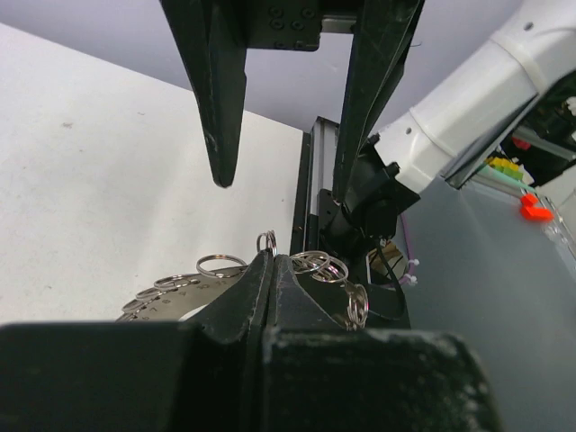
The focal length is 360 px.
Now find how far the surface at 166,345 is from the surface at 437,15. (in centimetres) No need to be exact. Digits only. 64
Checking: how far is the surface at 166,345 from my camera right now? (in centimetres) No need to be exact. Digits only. 3
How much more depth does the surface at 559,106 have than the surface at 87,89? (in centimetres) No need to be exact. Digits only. 60
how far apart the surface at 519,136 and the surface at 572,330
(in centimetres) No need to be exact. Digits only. 81
